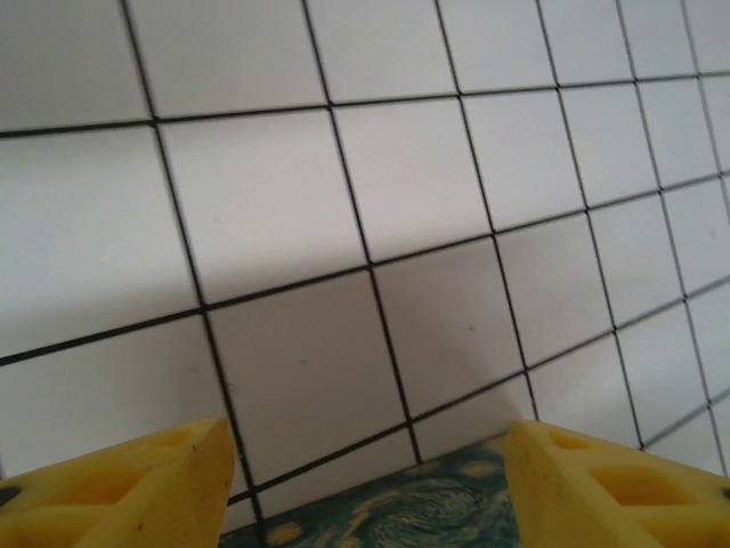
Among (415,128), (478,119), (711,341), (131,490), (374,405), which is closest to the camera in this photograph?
(131,490)

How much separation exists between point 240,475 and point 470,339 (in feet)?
0.54

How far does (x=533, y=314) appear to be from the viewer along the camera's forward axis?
328mm

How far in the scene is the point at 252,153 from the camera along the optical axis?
0.25 metres

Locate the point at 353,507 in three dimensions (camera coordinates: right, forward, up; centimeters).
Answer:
(-0.5, 24.7, -12.7)

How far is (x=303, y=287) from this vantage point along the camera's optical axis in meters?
0.26

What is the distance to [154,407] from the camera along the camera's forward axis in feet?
0.73

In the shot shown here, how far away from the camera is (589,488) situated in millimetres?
64

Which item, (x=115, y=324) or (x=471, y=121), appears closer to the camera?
(x=115, y=324)

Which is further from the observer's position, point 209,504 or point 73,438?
point 73,438

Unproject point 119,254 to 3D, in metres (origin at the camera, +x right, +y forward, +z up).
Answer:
(-0.120, 0.220, 0.011)

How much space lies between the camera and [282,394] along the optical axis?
0.25 meters

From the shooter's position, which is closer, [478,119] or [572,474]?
[572,474]

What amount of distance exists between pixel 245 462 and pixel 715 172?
1.636 feet

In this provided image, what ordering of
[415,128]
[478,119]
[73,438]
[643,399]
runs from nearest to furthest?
1. [73,438]
2. [415,128]
3. [478,119]
4. [643,399]

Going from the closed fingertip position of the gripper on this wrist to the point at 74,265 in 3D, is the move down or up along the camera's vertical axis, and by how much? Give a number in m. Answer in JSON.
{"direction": "up", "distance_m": 0.040}

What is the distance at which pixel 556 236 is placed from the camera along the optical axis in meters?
0.34

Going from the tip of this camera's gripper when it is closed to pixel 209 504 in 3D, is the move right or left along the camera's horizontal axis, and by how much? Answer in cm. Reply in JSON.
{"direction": "left", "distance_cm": 2.9}

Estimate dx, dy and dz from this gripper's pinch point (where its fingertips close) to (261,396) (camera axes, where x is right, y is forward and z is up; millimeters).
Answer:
(-56, 150, -31)

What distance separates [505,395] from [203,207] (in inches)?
9.09

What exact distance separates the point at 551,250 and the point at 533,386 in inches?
4.02

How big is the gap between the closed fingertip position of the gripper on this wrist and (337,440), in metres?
0.18

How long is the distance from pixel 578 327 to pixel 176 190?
0.30 metres

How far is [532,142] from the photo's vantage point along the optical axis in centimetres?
34.0

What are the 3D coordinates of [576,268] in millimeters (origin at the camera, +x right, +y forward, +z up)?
(167, 350, 6)

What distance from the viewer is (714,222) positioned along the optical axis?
43.3cm

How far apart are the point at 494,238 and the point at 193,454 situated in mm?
278
